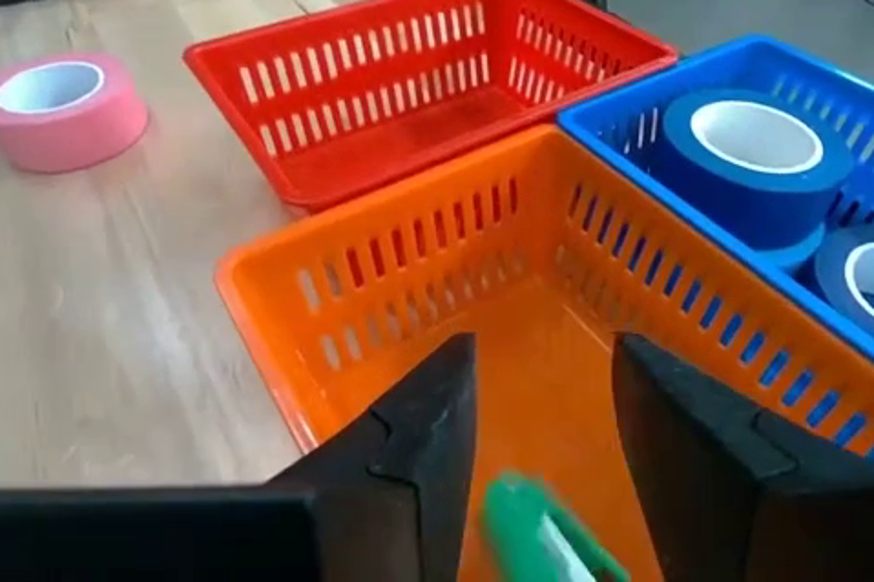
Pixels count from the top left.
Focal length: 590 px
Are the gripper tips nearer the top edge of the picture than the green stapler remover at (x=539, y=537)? yes
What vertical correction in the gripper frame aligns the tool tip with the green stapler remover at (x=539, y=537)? 2.2 inches down
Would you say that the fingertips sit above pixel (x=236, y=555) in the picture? yes
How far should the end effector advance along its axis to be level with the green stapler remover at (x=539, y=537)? roughly 0.5 inches
